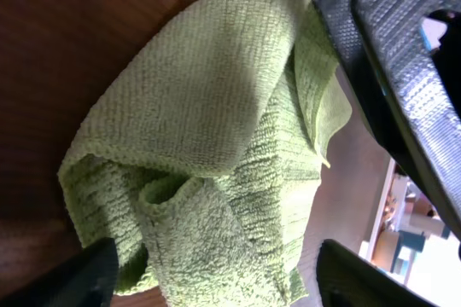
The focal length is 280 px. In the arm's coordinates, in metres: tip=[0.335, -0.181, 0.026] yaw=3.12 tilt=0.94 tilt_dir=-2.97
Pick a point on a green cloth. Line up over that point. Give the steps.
Green cloth: at (190, 170)
Spot straight below the gripper: (135, 215)
Error right in the image ≈ 0.006 m
Error up in the image ≈ 0.024 m
Image right, in the arm's axes = (cos(yaw), sin(yaw)) = (cos(3.12), sin(3.12)) = (-1.000, 0.022)
Image up, in the arm's axes = (-sin(yaw), cos(yaw)) = (-0.022, -1.000)
Move = error right × image right + error up × image up = 0.006 × (-1.000, 0.022) + 0.024 × (-0.022, -1.000) = (-0.007, -0.024) m
New position = tip + move = (0.335, -0.181) + (-0.007, -0.024) = (0.328, -0.205) m
Distance to move = √((-0.007)² + (-0.024)²) = 0.025 m
Lined up already (within 0.02 m)? 0.025 ≥ 0.02, so no
